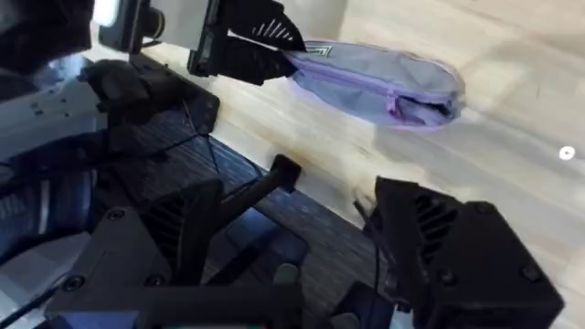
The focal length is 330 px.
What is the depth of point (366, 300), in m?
1.587
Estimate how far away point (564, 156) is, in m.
0.363
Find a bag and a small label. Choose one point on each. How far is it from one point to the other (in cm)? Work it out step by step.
Bag: at (388, 87), depth: about 32.4 cm
Small label: at (322, 50), depth: about 38.0 cm
Offset across the image: about 8.1 cm
Depth offset = 38.0 - 32.4 = 5.6 cm
Straight-line distance = sqrt(offset across the image^2 + depth offset^2) = sqrt(8.1^2 + 5.6^2) = 9.8 cm
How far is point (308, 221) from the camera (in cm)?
162.0
